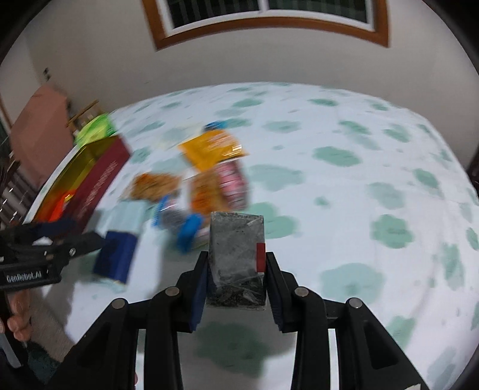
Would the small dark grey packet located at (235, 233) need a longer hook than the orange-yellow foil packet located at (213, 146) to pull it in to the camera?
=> No.
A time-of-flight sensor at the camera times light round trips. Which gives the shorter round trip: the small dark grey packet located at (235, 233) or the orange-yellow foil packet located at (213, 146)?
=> The small dark grey packet.
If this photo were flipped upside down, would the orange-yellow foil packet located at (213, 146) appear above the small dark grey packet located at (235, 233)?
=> No.
